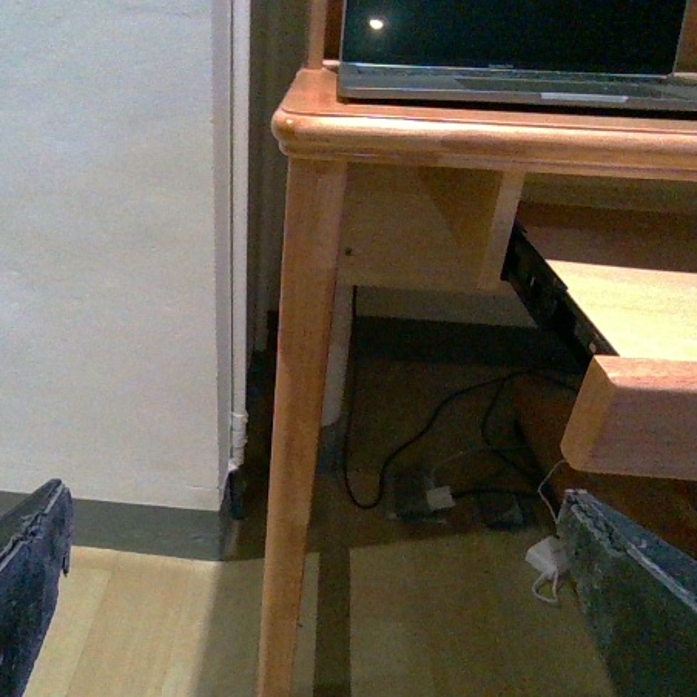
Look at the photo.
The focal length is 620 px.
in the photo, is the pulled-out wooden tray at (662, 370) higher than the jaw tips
Yes.
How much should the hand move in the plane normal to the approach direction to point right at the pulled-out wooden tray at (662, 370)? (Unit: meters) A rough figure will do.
Move the gripper 0.15 meters right and 0.05 meters down.
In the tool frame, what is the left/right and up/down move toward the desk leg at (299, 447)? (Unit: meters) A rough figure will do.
To center the desk leg at (299, 447) on the tool axis, the gripper moves 0.02 meters right and 0.23 meters down.
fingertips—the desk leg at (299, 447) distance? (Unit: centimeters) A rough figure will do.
Something like 41 centimeters.
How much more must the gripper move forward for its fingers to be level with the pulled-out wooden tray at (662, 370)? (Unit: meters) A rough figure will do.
0.13 meters from the fingertips.
